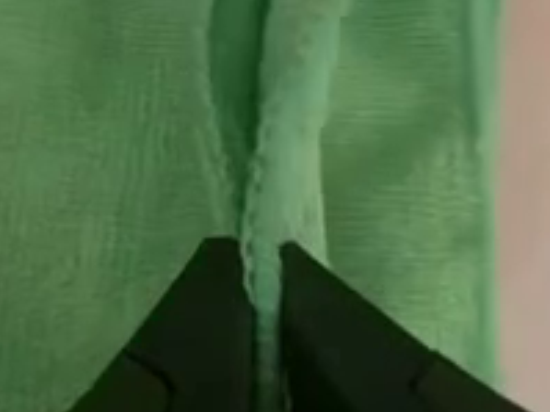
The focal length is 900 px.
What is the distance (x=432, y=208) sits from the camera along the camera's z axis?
0.508ft

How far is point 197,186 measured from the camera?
164 mm

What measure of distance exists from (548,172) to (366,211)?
0.066 meters

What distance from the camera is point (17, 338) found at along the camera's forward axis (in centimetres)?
15.8

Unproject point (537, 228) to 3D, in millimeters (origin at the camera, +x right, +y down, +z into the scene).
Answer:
(55, 4, 199)

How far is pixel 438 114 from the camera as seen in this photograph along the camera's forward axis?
159mm

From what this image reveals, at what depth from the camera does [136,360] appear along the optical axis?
74 mm

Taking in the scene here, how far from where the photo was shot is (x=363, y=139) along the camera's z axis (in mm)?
154

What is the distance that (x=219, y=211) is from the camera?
16.4cm

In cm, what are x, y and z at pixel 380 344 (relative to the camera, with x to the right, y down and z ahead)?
(0.9, 1.2, 8.0)

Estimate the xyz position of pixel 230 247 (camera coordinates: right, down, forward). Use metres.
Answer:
(-0.005, 0.005, 0.105)

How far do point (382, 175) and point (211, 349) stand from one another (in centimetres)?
8.2

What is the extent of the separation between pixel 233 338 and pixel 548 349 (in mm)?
134

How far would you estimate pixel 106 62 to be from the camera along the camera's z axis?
0.543 feet

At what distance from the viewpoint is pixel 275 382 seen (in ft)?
0.305

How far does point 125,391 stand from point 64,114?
0.103m
